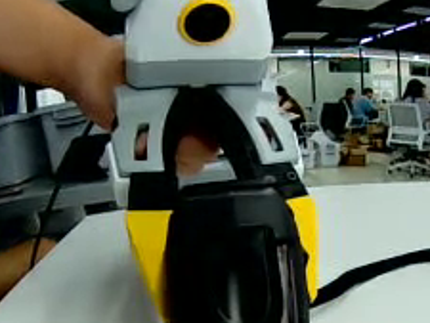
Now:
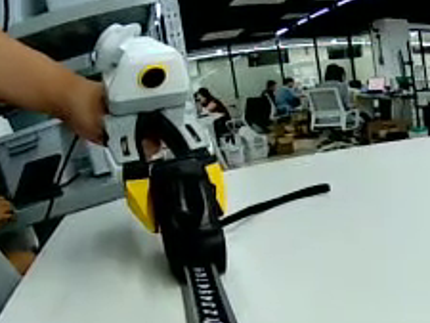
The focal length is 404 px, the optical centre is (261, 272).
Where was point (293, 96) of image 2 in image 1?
[371, 107]
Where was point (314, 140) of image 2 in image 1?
[387, 155]
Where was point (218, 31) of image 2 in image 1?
[302, 31]
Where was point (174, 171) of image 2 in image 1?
[225, 213]
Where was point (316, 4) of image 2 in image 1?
[404, 16]
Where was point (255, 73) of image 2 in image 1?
[334, 79]
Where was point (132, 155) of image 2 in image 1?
[152, 161]
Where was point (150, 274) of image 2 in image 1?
out of view
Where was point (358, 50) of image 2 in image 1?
out of view
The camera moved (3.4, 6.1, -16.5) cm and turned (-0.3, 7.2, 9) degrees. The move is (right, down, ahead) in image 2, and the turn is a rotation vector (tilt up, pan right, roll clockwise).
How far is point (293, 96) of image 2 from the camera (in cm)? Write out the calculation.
In image 1: (371, 107)
Lens distortion: too large to triangulate
Estimated depth ≈ 544.8 cm
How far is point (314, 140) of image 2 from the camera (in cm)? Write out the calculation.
In image 1: (387, 155)
Lens distortion: too large to triangulate
Estimated depth ≈ 498.6 cm
